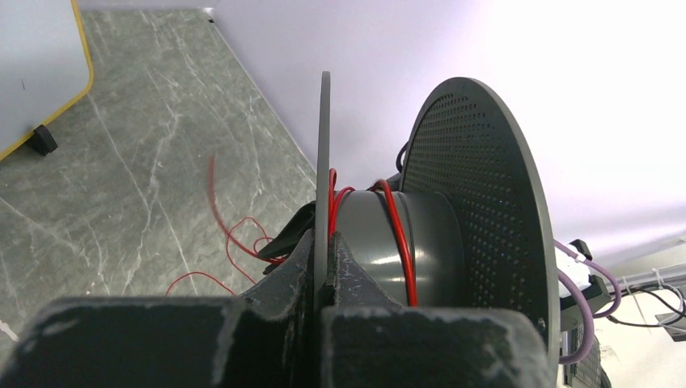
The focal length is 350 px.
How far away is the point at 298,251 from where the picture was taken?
114 mm

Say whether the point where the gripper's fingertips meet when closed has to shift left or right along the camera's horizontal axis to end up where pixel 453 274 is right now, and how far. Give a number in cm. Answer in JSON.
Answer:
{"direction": "right", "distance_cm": 5.5}

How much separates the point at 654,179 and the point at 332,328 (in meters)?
0.907

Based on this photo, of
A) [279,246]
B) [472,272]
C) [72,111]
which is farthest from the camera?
[72,111]

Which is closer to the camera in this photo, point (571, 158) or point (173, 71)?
point (173, 71)

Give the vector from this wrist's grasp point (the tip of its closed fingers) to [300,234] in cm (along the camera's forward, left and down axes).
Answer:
(18.9, 3.4, 1.9)

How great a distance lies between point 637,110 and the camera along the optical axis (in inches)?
25.29

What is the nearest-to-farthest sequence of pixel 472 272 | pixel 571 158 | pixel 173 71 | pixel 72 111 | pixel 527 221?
pixel 527 221
pixel 472 272
pixel 72 111
pixel 173 71
pixel 571 158

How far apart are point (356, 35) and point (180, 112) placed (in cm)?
38.9

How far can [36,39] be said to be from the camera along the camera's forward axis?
0.363 m

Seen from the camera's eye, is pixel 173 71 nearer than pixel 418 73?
Yes

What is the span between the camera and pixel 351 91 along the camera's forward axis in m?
0.794

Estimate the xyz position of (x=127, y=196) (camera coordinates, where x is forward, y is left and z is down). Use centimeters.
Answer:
(47.2, 29.2, 0.0)

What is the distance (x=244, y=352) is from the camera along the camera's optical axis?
0.125 feet

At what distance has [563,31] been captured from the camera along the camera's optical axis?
0.623 meters

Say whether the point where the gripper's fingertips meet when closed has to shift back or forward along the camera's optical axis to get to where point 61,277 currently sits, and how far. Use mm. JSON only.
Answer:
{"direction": "forward", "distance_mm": 231}

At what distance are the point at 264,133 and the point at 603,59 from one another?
665 mm

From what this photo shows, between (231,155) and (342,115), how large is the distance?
0.961ft

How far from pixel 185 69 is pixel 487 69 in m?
0.583

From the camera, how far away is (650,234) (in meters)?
0.740

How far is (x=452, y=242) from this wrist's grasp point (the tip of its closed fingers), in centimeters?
5.7

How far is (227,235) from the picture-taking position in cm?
57.8

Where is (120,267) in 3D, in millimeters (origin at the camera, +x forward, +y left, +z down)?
(430, 276, 88)

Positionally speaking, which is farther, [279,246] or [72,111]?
[72,111]

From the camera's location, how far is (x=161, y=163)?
53.2 centimetres

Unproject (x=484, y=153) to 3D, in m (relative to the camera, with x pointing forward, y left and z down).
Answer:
(0.143, -0.058, -0.018)

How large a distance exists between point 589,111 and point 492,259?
27.75 inches
